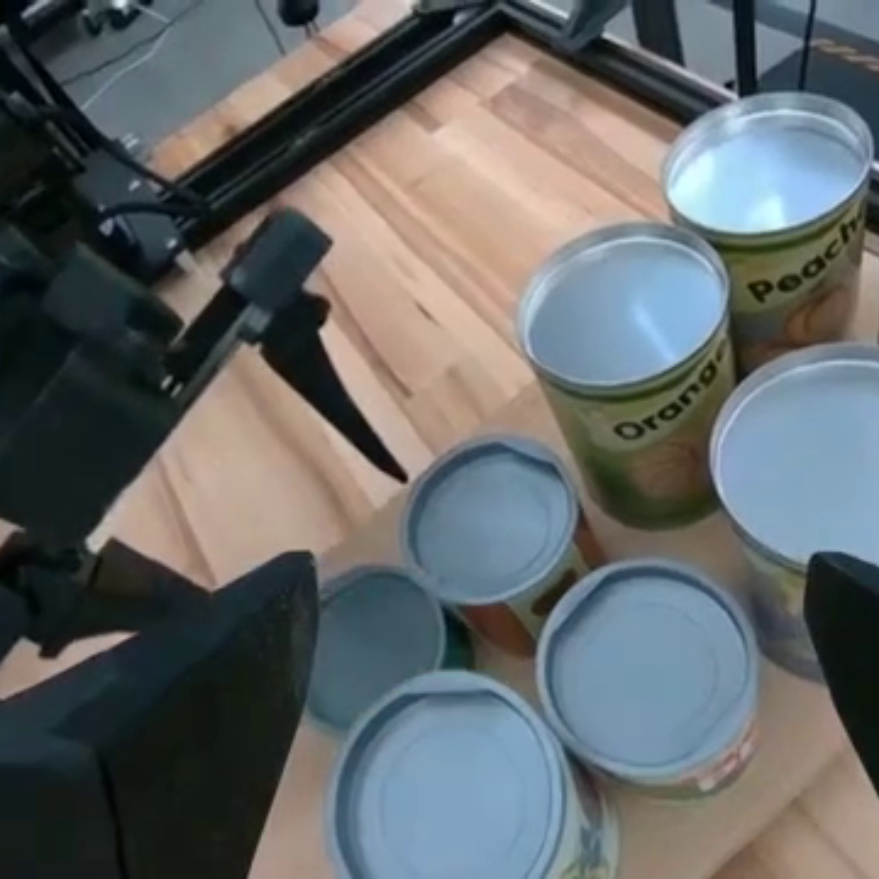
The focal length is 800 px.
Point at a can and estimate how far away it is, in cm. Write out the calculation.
Location: (653, 660)
Edge pixels: (633, 786), (663, 560)
Span in pixels = √((663 - 633)² + (786 - 560)²) = 228 px
True span ≈ 6.7 cm
Distance = focal length · true span / span in pixels = 800 · 6.7 / 228 = 23.5 cm
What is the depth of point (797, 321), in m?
0.29
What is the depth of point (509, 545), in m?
0.27
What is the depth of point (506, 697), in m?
0.21
